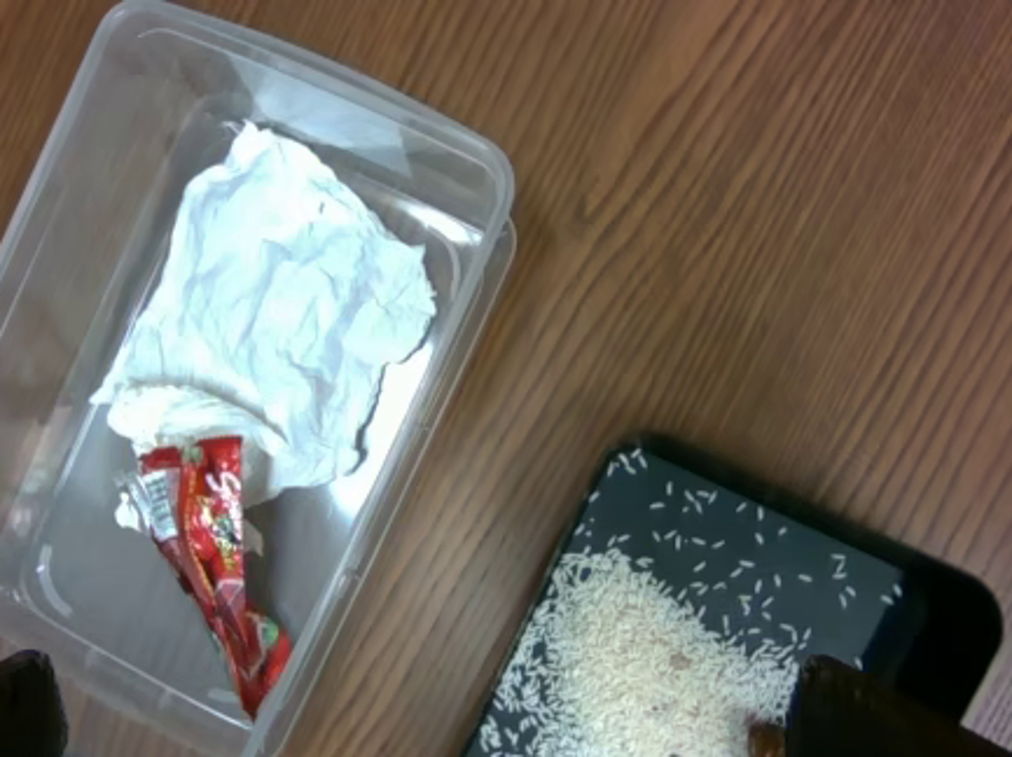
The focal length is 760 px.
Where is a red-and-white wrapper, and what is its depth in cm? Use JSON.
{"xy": [216, 550], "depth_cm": 35.4}
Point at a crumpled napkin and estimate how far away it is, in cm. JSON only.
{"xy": [286, 304], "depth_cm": 37.5}
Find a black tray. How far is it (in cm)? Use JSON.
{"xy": [896, 582], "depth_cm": 36.1}
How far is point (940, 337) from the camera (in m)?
0.36
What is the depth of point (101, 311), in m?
0.41
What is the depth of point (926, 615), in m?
0.36
